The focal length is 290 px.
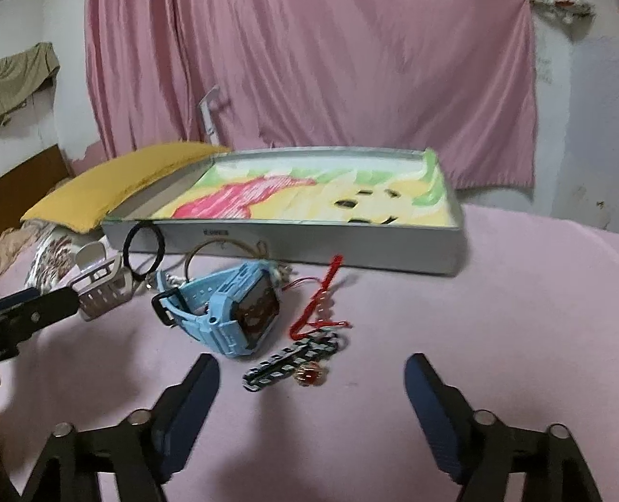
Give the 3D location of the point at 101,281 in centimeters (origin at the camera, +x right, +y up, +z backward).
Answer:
(-16.2, -1.9, -18.6)

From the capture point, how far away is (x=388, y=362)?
14.4 centimetres

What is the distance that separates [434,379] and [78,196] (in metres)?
0.74

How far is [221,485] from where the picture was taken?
0.09 meters

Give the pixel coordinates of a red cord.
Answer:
[310,308]

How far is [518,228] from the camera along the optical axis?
0.818ft

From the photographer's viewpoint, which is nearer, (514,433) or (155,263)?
(514,433)

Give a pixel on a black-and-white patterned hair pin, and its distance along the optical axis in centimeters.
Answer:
(288,362), 14.8 centimeters

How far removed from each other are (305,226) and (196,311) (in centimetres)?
9.2

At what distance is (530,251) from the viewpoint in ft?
0.70

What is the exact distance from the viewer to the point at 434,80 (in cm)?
98.1

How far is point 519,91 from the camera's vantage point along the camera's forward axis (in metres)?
0.87

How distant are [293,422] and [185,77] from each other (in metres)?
1.59

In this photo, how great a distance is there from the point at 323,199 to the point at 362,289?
0.15 meters

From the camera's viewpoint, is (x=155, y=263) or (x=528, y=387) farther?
(x=155, y=263)

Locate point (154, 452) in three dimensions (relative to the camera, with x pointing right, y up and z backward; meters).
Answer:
(-0.042, -0.052, -0.056)

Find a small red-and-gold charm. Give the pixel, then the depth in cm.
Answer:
[310,374], 13.7 cm

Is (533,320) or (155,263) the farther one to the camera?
(155,263)

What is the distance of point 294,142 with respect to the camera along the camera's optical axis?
4.474 feet

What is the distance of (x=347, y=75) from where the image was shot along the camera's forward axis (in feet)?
3.57
